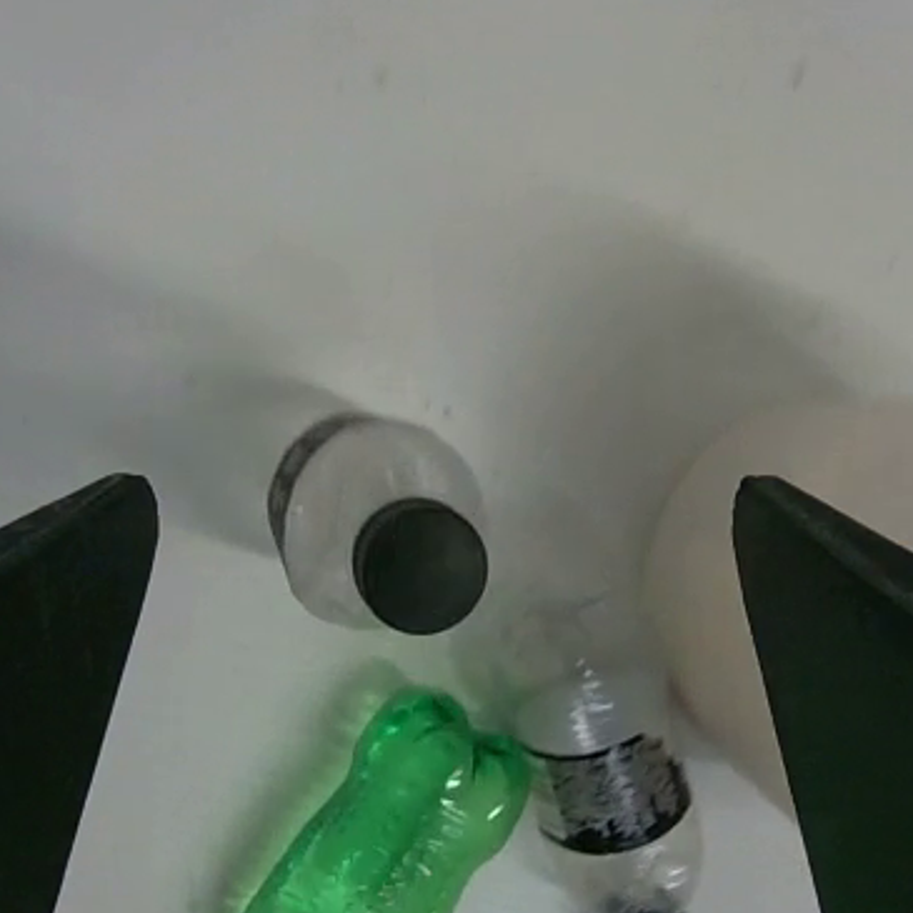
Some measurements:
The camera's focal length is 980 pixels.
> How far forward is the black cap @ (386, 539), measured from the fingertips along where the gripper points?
3.8 cm.
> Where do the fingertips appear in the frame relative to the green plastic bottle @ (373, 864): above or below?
Above.
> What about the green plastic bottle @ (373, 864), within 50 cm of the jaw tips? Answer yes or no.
Yes.
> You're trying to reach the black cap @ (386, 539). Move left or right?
Left.
